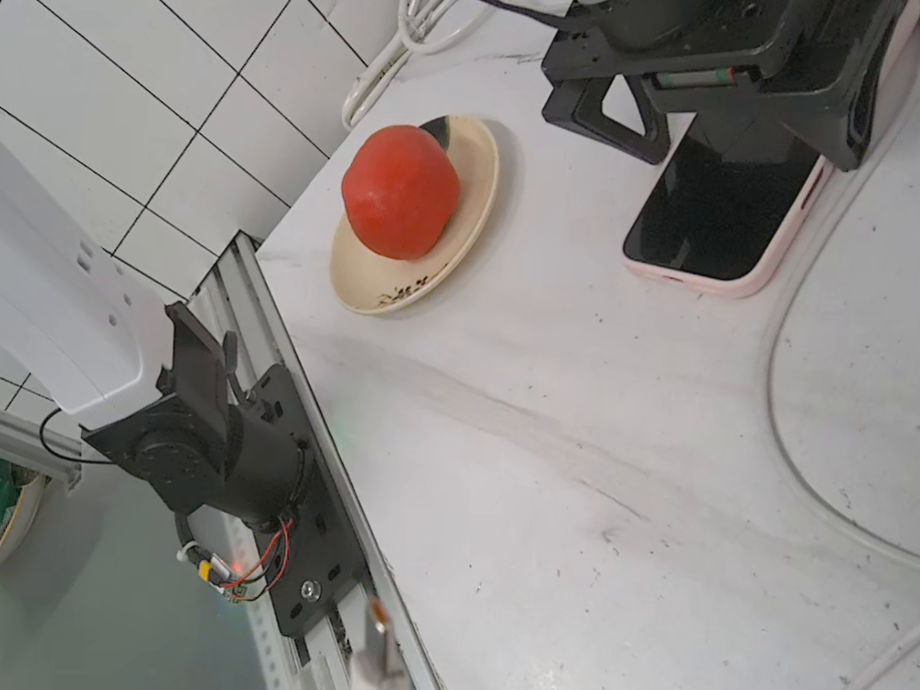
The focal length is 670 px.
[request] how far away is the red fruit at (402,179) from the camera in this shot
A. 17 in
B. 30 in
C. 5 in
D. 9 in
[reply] A
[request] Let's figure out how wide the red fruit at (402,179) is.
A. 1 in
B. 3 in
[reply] B
